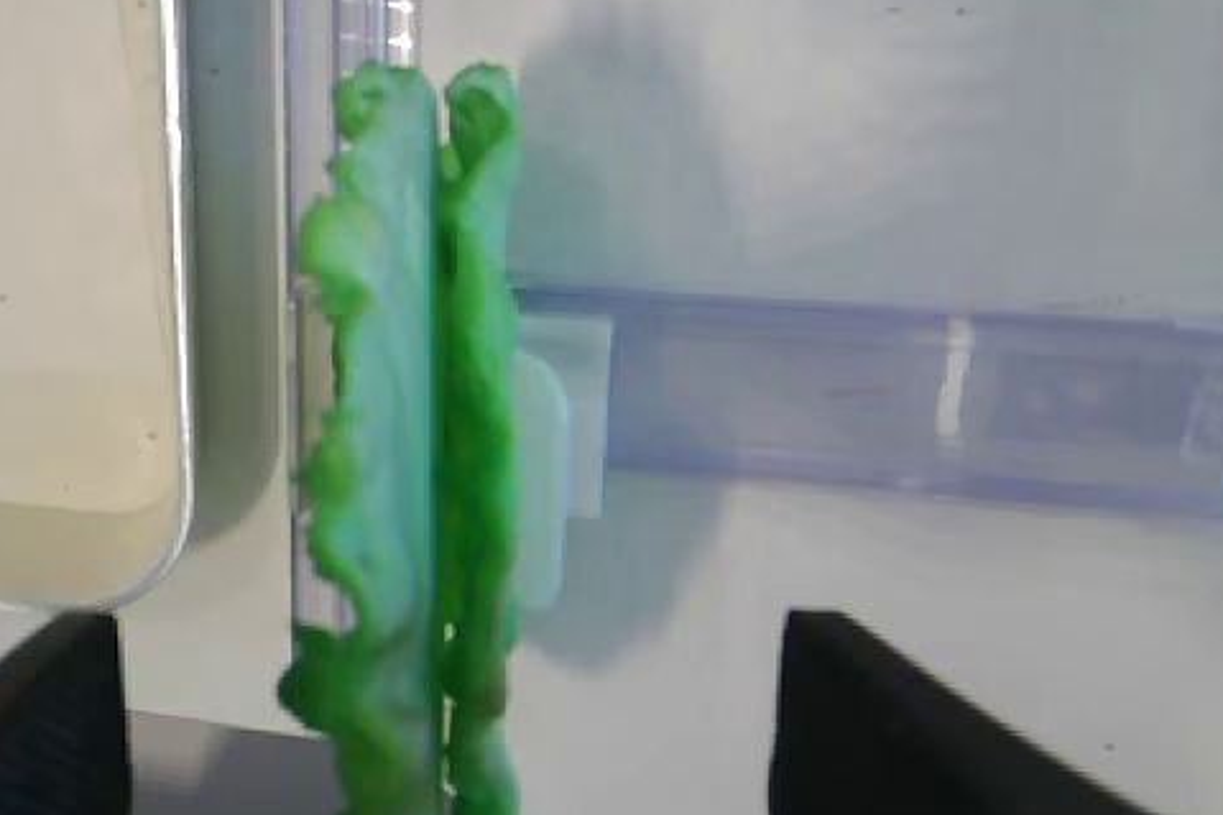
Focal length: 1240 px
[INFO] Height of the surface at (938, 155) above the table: 0.0 in
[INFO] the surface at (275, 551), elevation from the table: 0.0 in
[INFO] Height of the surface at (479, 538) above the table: 4.0 in
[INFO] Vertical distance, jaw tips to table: 4.6 in
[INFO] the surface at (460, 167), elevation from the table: 2.8 in
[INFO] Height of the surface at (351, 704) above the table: 5.0 in
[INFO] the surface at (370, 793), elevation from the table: 5.0 in
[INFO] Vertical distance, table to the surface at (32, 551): 0.6 in
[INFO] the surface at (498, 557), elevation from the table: 4.0 in
